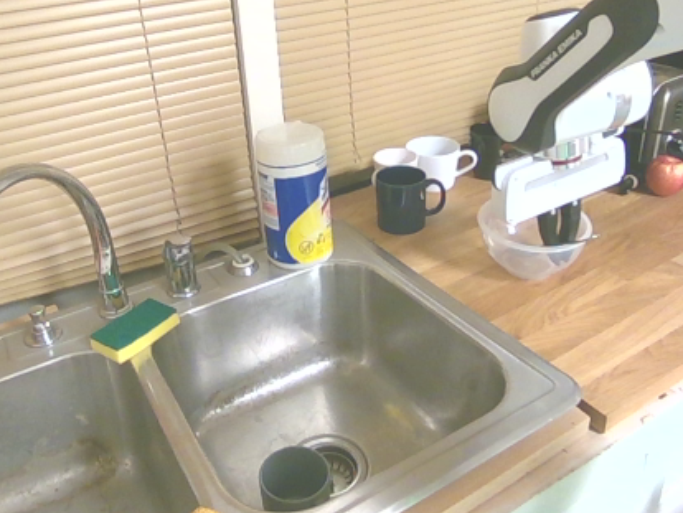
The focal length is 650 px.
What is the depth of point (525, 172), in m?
0.822
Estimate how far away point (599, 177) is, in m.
0.874
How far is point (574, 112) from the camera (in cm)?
68.1
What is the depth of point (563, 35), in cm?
61.0
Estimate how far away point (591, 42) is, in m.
0.580
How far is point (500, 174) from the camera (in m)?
0.826
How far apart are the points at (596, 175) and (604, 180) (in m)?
0.018
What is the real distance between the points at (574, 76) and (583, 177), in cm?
29.7
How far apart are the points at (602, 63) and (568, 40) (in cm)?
4.3
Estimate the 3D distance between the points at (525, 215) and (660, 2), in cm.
37.1
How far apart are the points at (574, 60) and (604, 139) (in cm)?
27.5
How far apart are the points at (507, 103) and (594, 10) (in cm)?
14.7
